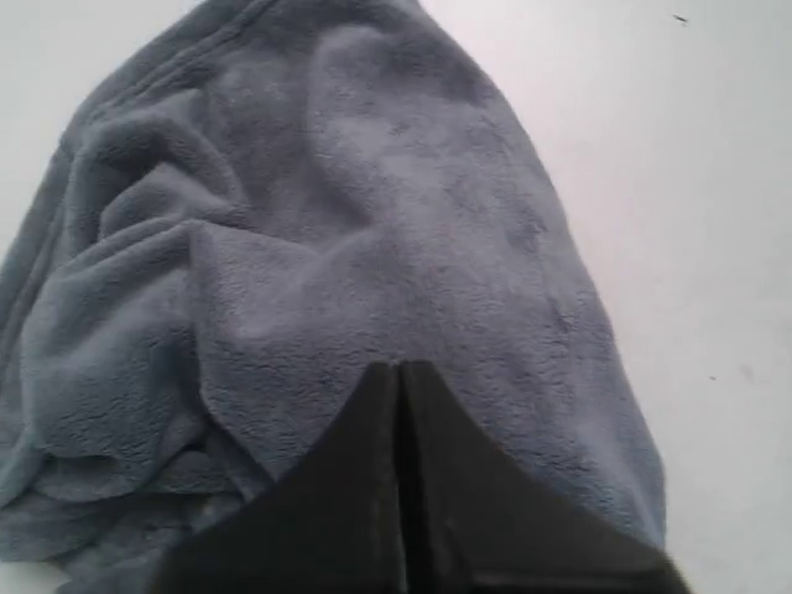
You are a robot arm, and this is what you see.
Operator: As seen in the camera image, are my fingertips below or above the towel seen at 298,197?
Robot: Below
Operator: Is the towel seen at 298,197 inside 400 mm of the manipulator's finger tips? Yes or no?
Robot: Yes
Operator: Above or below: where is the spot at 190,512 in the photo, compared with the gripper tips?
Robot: Below
